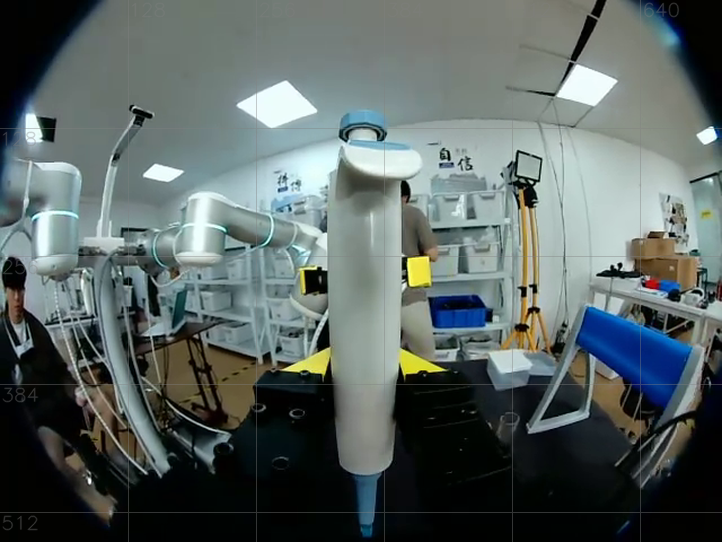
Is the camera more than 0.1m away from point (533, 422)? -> Yes
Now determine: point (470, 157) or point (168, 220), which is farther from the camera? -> Point (168, 220)
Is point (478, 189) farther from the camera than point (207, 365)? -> Yes
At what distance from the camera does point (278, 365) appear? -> 2.32m
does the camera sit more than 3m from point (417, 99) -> No
